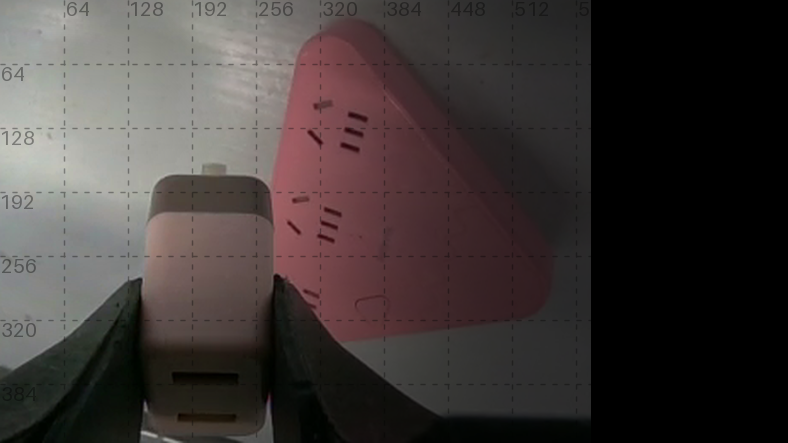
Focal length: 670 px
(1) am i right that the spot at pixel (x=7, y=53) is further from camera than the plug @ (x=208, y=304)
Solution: Yes
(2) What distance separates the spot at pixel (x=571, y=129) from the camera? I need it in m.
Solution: 0.278 m from the camera.
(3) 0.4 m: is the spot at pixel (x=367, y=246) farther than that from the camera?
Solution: No
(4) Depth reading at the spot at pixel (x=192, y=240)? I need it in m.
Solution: I'd say 0.134 m.
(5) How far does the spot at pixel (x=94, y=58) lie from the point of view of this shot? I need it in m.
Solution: I'd estimate 0.293 m.
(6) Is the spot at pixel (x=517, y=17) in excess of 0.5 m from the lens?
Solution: No
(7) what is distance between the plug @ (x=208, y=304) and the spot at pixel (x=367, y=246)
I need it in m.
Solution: Close to 0.154 m.
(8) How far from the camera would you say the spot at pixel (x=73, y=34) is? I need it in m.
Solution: Approximately 0.289 m.
